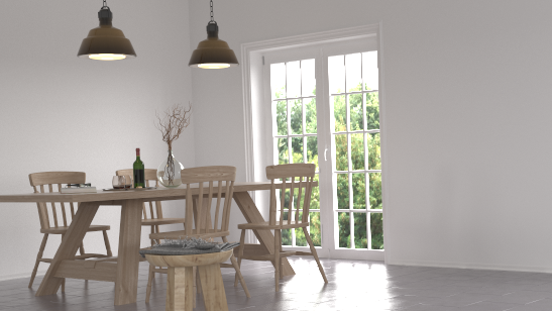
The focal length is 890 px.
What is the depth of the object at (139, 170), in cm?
659.2
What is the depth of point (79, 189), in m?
6.20
